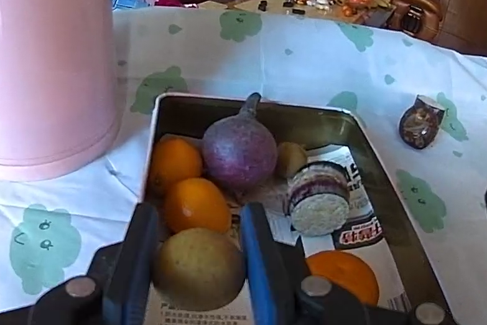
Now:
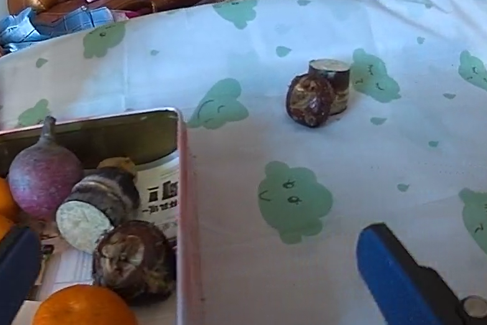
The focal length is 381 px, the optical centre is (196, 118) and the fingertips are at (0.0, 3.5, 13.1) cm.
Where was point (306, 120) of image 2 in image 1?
[416, 142]
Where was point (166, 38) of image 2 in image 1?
[300, 42]
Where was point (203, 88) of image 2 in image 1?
[329, 94]
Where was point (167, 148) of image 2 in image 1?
[325, 141]
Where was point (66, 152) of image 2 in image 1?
[266, 130]
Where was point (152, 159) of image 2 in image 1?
[312, 147]
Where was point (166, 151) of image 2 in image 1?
[324, 143]
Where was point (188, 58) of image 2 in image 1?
[317, 65]
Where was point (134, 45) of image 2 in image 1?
[270, 40]
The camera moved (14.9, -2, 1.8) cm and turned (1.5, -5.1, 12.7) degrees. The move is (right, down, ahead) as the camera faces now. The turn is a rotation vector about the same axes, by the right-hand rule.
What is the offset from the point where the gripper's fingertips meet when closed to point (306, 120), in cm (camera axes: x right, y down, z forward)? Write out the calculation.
Match in image 1: (416, 142)
Lens distortion: too large to triangulate
Depth by eye: about 27.3 cm
Right of the camera: about 8.1 cm
Down from the camera: about 0.2 cm
Offset = (right, down, depth) - fingertips = (8.1, 0.2, 27.3) - (0.0, 3.5, 13.1) = (8.1, -3.3, 14.2) cm
Would closing now pinch that exact spot? no
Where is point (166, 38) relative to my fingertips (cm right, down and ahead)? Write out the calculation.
Match in image 1: (300, 42)
Lens distortion: small
Corrected for the turn = (300, 42) rotated by (-1.5, 5.1, -12.7) degrees = (318, 25)
Disparity in x = 318 - 166 = 152 px
Pixels from centre = 318 - 196 = 122 px
Depth = (focal length * move right - pixels from centre * move ahead) / disparity = (381 * 14.9 - 122 * 1.8) / 152 = (5676.9 - 219.6) / 152 = 5457.3 / 152 = 35.9 cm
Right of the camera: about -2.8 cm
Down from the camera: about -7.7 cm
Offset = (right, down, depth) - fingertips = (-2.8, -7.7, 35.9) - (0.0, 3.5, 13.1) = (-2.8, -11.2, 22.8) cm
Would closing now pinch that exact spot? no
